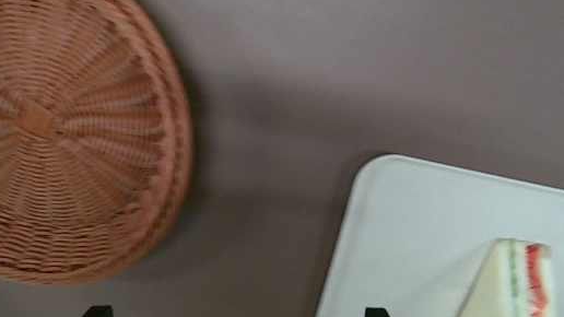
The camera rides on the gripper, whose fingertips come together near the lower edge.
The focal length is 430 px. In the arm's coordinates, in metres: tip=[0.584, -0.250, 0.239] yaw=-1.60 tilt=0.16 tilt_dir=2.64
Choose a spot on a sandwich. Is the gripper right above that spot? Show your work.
Sandwich: pixel (506, 307)
Going straight down, the gripper lands at: (277, 155)
Gap right in the image ≈ 0.201 m
Gap up in the image ≈ -0.123 m
Image right, in the arm's axes = (cos(yaw), sin(yaw)) = (cos(-1.60), sin(-1.60)) = (-0.029, -1.000)
Image up, in the arm's axes = (-sin(yaw), cos(yaw)) = (1.000, -0.029)
Move = gap right · image right + gap up · image up = 0.201 · (-0.029, -1.000) + (-0.123) · (1.000, -0.029) = (-0.129, -0.197) m
Target = tip + move = (0.584, -0.250) + (-0.129, -0.197) = (0.455, -0.447) m
Length of the move = √((-0.129)² + (-0.197)²) = 0.235 m
Lined up (within 0.02 m)? 0.235 ≥ 0.02, so no
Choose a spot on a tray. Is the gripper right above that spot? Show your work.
Tray: pixel (413, 258)
Going straight down, the gripper lands at: (277, 155)
Gap right in the image ≈ 0.130 m
Gap up in the image ≈ -0.102 m
Image right, in the arm's axes = (cos(yaw), sin(yaw)) = (cos(-1.60), sin(-1.60)) = (-0.029, -1.000)
Image up, in the arm's axes = (-sin(yaw), cos(yaw)) = (1.000, -0.029)
Move = gap right · image right + gap up · image up = 0.130 · (-0.029, -1.000) + (-0.102) · (1.000, -0.029) = (-0.106, -0.127) m
Target = tip + move = (0.584, -0.250) + (-0.106, -0.127) = (0.478, -0.377) m
Length of the move = √((-0.106)² + (-0.127)²) = 0.165 m
Lined up (within 0.02 m)? 0.165 ≥ 0.02, so no
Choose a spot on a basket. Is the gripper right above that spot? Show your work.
Basket: pixel (43, 117)
Going straight down, the gripper lands at: (277, 155)
Gap right in the image ≈ -0.208 m
Gap up in the image ≈ 0.038 m
Image right, in the arm's axes = (cos(yaw), sin(yaw)) = (cos(-1.60), sin(-1.60)) = (-0.029, -1.000)
Image up, in the arm's axes = (-sin(yaw), cos(yaw)) = (1.000, -0.029)
Move = gap right · image right + gap up · image up = -0.208 · (-0.029, -1.000) + 0.038 · (1.000, -0.029) = (0.044, 0.207) m
Target = tip + move = (0.584, -0.250) + (0.044, 0.207) = (0.628, -0.043) m
Length of the move = √(0.044² + 0.207²) = 0.212 m
Lined up (within 0.02 m)? 0.212 ≥ 0.02, so no
